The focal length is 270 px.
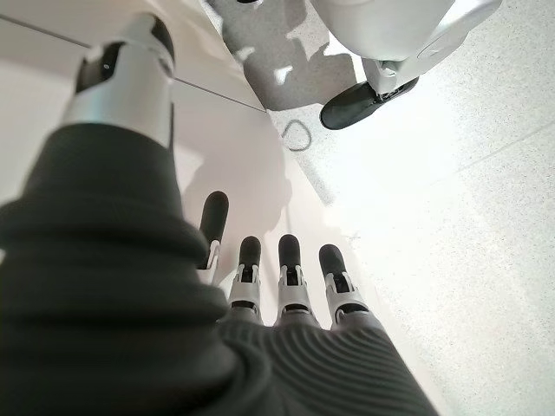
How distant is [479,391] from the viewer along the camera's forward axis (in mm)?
597

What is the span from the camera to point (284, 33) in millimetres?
622

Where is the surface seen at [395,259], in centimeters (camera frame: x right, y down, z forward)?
(29.5, 14.6, 59.6)

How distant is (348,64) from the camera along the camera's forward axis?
604 millimetres

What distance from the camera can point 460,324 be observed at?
584 millimetres

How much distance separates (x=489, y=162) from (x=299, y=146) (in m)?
0.353

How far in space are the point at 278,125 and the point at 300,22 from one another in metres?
0.225

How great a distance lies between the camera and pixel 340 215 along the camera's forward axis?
0.613m

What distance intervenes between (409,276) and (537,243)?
227mm

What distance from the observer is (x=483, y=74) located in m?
0.501

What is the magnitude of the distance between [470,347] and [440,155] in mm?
412

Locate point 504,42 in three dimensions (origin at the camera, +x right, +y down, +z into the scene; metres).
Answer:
(0.429, -0.261, 0.487)

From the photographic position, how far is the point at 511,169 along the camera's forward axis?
0.514 meters

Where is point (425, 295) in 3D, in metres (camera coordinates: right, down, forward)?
(0.355, 0.221, 0.592)

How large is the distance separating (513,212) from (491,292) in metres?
0.166

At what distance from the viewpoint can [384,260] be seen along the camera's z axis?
0.603 meters

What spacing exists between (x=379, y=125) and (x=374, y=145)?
40 mm

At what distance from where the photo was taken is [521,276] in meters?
0.540
